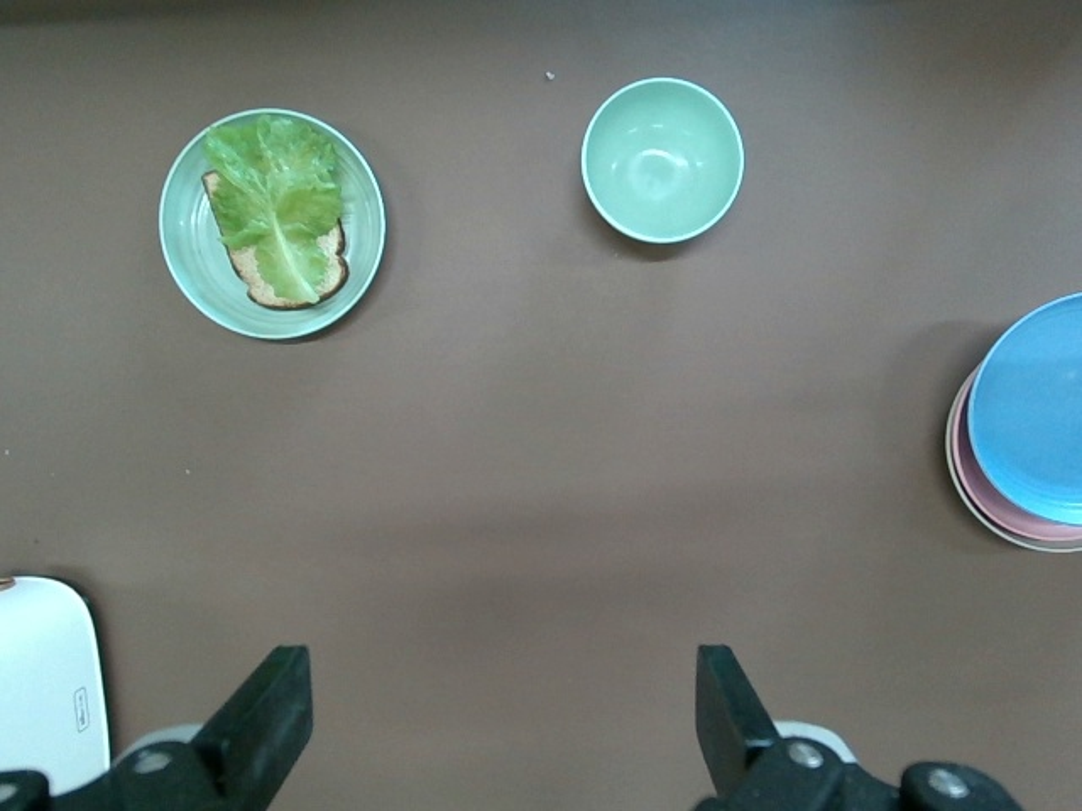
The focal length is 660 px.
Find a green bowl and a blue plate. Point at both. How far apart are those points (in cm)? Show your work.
Green bowl: pixel (663, 147), depth ≈ 57.8 cm
Blue plate: pixel (1027, 387), depth ≈ 57.8 cm
Difference across the image ≈ 38.8 cm
Depth difference = 57.8 - 57.8 = 0.0 cm
Straight-line distance = √(difference across the image² + depth difference²) = √(38.8² + 0.0²) = 38.8 cm
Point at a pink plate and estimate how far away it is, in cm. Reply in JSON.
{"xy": [1016, 524], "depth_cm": 58.8}
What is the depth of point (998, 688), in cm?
62.2
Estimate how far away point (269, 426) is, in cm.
61.1
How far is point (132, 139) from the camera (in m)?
0.594
